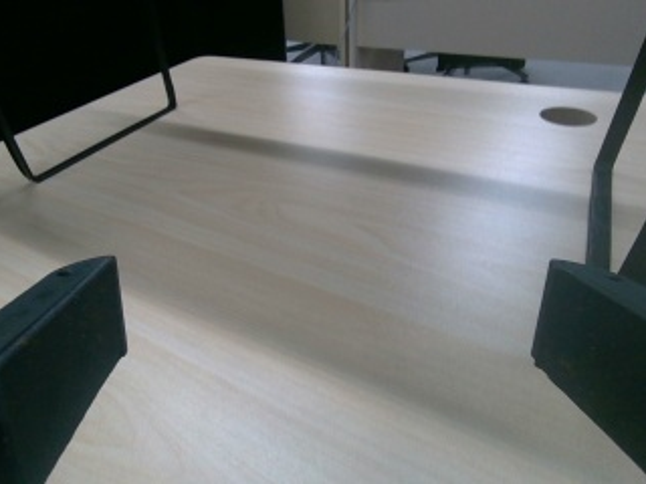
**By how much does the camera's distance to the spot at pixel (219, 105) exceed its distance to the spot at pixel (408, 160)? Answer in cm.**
11.0 cm

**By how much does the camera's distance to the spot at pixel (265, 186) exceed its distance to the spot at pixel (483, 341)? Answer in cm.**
11.6 cm

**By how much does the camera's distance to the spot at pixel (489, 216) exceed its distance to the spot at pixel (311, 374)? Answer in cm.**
8.9 cm

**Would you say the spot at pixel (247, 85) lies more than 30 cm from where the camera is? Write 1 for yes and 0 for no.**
1

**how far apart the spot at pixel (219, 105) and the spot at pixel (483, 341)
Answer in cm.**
35.8 cm

